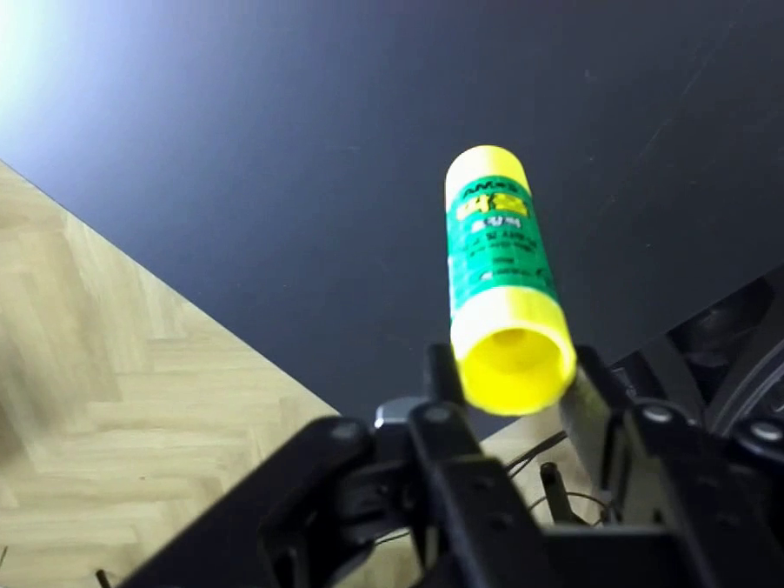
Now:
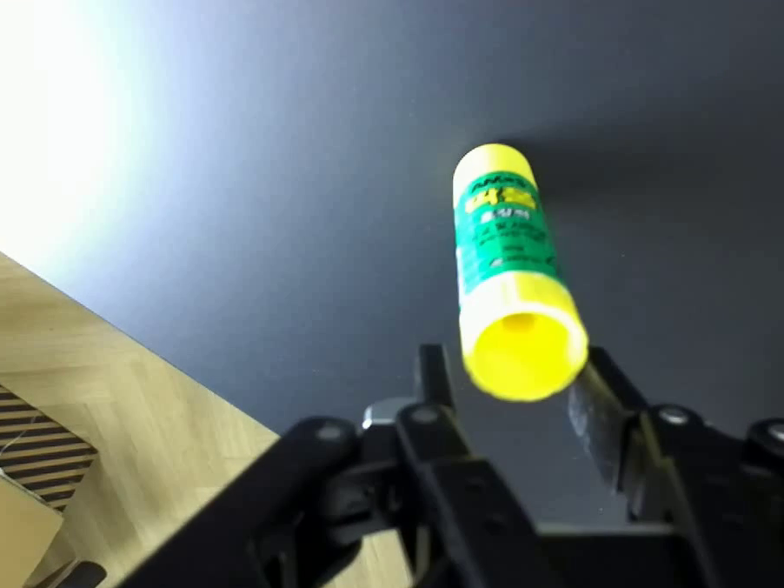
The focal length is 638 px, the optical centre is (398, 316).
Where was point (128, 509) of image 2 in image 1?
[15, 422]
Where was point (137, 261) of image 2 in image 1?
[41, 119]
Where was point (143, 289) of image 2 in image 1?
[46, 143]
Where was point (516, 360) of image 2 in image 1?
moved
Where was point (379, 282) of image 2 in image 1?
[239, 150]
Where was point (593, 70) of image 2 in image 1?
out of view
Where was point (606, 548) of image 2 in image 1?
on the gripper
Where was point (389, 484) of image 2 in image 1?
on the gripper
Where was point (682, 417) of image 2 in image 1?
on the gripper
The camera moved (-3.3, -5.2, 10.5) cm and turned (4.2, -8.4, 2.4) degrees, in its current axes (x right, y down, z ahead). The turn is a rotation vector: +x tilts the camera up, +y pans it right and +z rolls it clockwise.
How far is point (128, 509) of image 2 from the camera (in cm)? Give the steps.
In image 1: (15, 422)
Lens distortion: small
With the camera's turn undone = (15, 422) rotated by (-4.2, 8.4, -2.4) degrees = (133, 475)
Parallax in y = 475 - 509 = -34 px
Pixels from centre = 475 - 316 = 159 px
Depth = (focal length * move down - pixels from centre * move ahead) / parallax = (638 * (-5.2) - 159 * 10.5) / (-34) = (-3317.6 - 1669.5) / (-34) = -4987.1 / (-34) = 146.7 cm
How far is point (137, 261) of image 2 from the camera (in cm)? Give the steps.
In image 1: (41, 119)
Lens distortion: small
With the camera's turn undone = (41, 119) rotated by (-4.2, 8.4, -2.4) degrees = (154, 192)
Parallax in y = 192 - 261 = -69 px
Pixels from centre = 192 - 316 = -124 px
Depth = (focal length * move down - pixels from centre * move ahead) / parallax = (638 * (-5.2) - (-124) * 10.5) / (-69) = (-3317.6 - (-1302)) / (-69) = -2015.6 / (-69) = 29.2 cm
